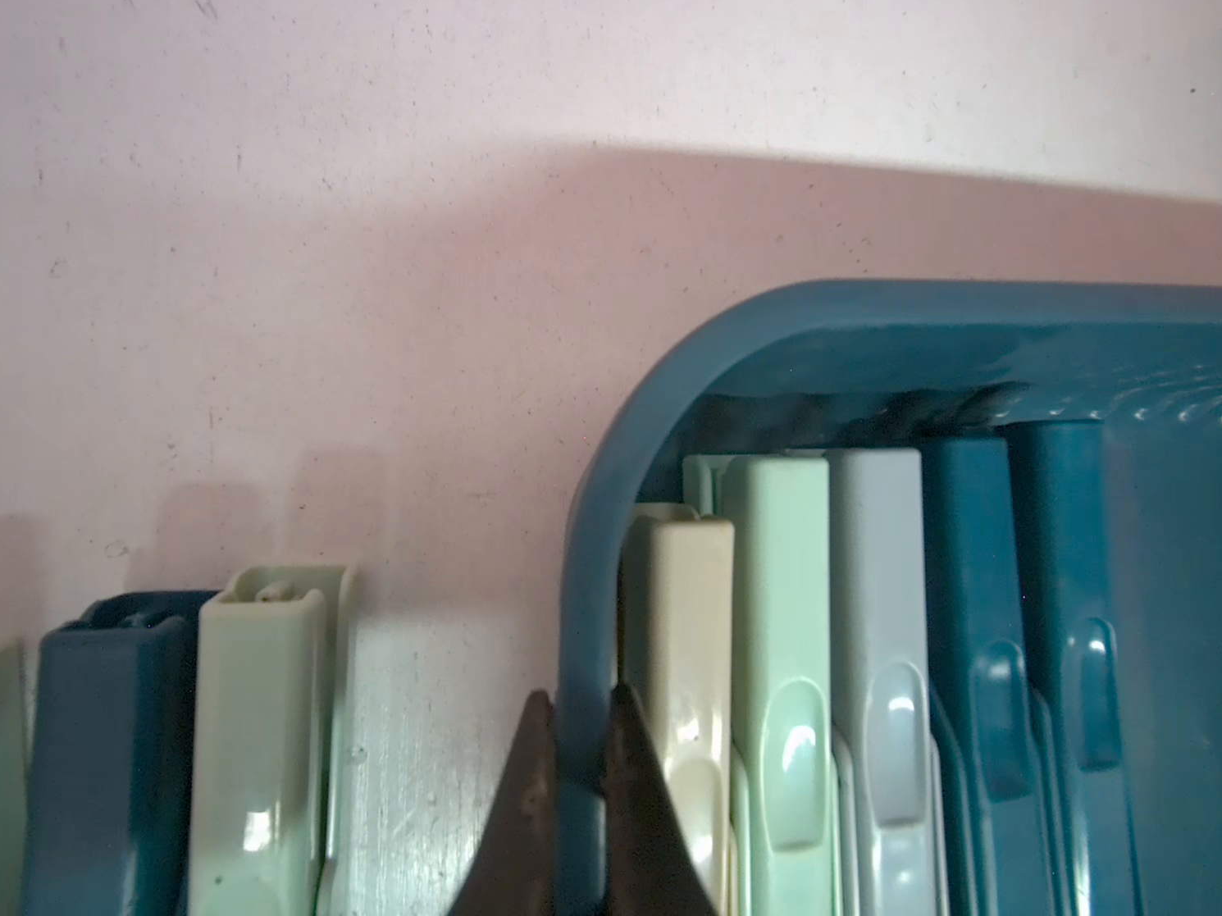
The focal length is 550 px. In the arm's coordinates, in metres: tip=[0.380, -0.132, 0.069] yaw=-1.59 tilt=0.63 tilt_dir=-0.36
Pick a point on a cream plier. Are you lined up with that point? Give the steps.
Cream plier: at (680, 655)
Spot straight below the gripper: (514, 643)
Offset right in the picture ≈ 0.031 m
Offset up in the picture ≈ 0.006 m (measured in the arm's xy plane; from this camera angle, the point appears below the landing spot)
Picture right, in the arm's axes = (cos(yaw), sin(yaw)) = (cos(-1.59), sin(-1.59)) = (-0.019, -1.000)
Picture up, in the arm's axes = (-sin(yaw), cos(yaw)) = (1.000, -0.019)
Move = offset right · picture right + offset up · picture up = 0.031 · (-0.019, -1.000) + 0.006 · (1.000, -0.019) = (0.005, -0.031) m
Target = tip + move = (0.380, -0.132) + (0.005, -0.031) = (0.385, -0.163) m
Length of the move = √(0.005² + (-0.031)²) = 0.031 m
Lined up (within 0.02 m)? 0.031 ≥ 0.02, so no
